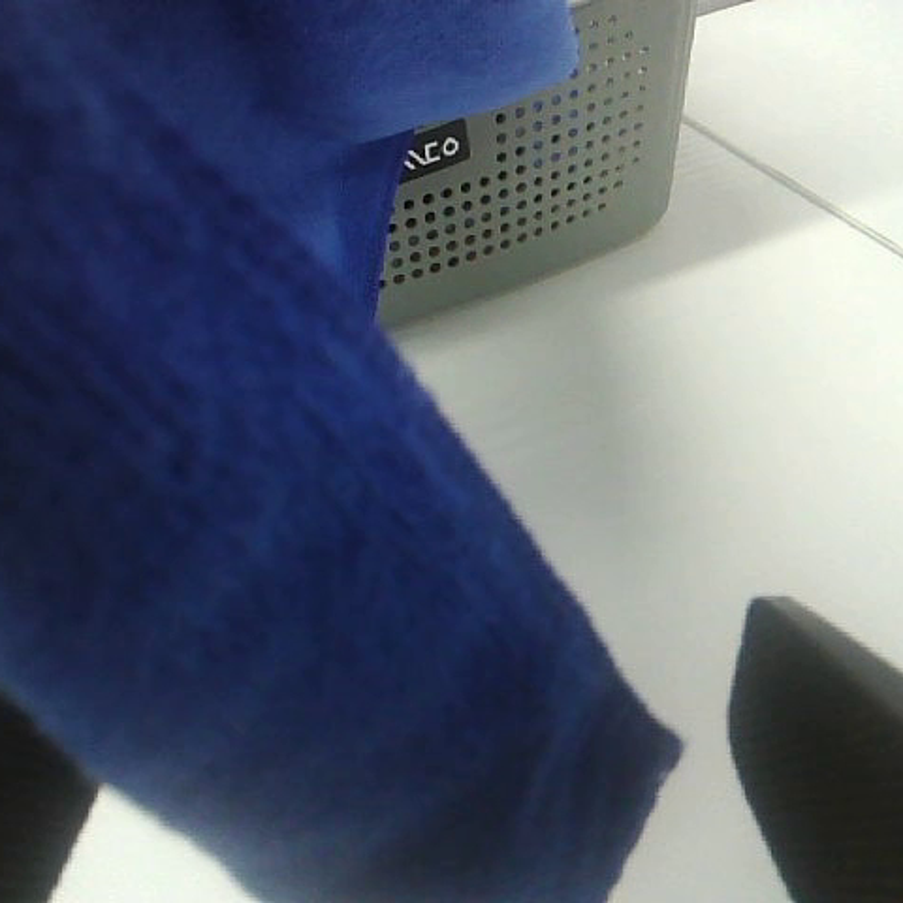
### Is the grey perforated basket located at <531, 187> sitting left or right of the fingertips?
right

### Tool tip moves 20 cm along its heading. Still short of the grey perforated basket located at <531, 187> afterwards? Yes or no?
Yes.

